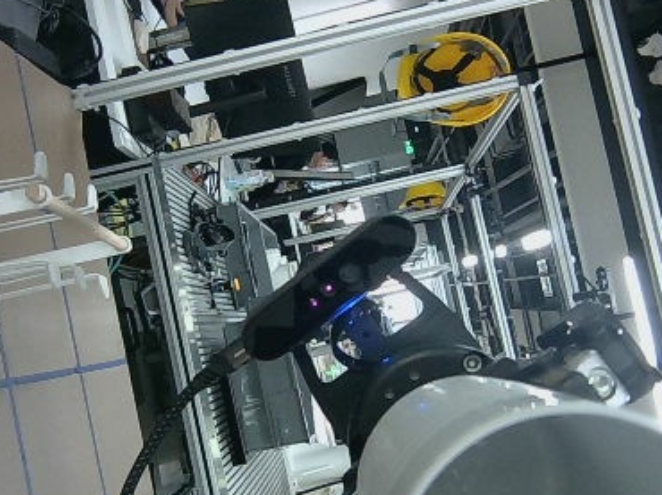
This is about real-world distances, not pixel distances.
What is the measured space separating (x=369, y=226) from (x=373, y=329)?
0.138 ft

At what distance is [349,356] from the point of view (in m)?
0.342

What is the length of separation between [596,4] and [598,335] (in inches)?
49.41

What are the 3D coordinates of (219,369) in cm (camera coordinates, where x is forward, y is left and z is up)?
(35.9, 4.9, -5.3)

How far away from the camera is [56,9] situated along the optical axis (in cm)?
137.1

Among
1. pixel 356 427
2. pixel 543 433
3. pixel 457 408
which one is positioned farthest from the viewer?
pixel 356 427

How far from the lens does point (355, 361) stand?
0.341 m

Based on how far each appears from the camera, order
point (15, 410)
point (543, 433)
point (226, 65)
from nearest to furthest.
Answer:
point (543, 433), point (15, 410), point (226, 65)

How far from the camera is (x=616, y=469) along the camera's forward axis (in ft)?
0.653

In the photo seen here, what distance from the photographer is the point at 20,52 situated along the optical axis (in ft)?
4.158

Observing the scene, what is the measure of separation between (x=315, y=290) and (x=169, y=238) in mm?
1703

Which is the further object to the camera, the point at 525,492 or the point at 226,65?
the point at 226,65

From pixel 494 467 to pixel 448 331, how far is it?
11.3 cm

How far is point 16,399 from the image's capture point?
960 mm

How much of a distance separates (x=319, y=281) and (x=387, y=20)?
1160 millimetres

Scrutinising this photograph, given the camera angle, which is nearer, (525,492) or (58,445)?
(525,492)

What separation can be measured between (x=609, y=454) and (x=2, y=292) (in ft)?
3.006

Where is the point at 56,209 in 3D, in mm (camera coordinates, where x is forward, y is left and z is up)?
(745, 247, 34)

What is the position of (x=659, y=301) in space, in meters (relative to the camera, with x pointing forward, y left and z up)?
(1.336, -0.524, -0.086)

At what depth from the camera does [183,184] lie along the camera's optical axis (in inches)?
89.26

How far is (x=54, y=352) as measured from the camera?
3.619ft

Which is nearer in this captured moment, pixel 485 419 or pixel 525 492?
pixel 485 419

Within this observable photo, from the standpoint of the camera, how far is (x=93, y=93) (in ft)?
4.678
